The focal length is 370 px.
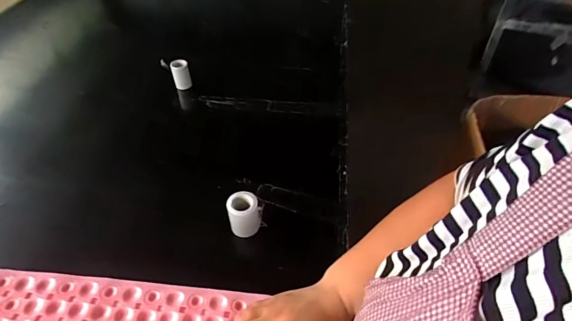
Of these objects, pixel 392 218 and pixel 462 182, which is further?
pixel 392 218

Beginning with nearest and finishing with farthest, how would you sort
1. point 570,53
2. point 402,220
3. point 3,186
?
1. point 402,220
2. point 3,186
3. point 570,53

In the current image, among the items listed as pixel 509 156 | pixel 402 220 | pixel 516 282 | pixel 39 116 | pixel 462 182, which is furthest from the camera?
pixel 39 116

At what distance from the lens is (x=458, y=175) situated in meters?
0.433

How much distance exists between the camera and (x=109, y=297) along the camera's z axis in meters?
0.477

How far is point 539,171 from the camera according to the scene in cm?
25.9

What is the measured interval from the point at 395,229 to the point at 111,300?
0.370 meters

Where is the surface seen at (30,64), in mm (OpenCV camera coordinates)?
(-783, -293, 1136)

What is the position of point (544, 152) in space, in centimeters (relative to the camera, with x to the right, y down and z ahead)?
(18.0, -0.5, 25.8)

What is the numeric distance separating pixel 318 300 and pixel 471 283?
0.718ft

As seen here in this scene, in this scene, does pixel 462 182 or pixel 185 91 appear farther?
pixel 185 91

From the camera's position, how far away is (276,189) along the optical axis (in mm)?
713

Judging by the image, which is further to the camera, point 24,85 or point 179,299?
point 24,85

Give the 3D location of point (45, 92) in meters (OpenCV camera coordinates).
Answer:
(-0.643, -0.182, 0.990)

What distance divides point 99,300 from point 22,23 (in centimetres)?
122.0

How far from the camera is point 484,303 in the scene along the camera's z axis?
0.226 meters

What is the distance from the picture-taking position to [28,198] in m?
0.717

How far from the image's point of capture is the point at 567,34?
1.578 m

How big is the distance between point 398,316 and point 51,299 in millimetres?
433

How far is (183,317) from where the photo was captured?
1.509ft

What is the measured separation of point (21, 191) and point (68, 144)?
0.146 meters

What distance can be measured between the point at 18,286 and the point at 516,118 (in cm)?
146.6

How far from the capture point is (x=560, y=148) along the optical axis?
0.252m
